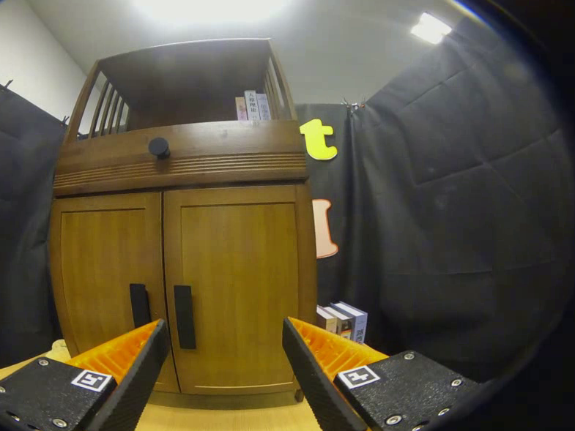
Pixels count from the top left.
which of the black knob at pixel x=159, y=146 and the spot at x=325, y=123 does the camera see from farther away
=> spot at x=325, y=123
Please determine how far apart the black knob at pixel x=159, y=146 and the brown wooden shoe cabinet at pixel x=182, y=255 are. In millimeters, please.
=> 227
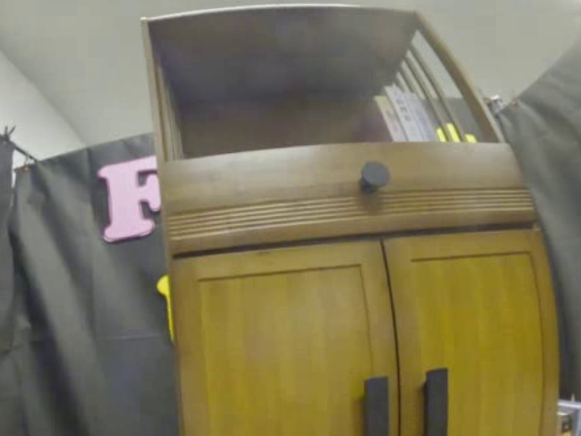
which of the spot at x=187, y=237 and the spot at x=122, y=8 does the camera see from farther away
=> spot at x=122, y=8
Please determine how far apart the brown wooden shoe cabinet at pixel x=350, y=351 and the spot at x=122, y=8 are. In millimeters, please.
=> 2478
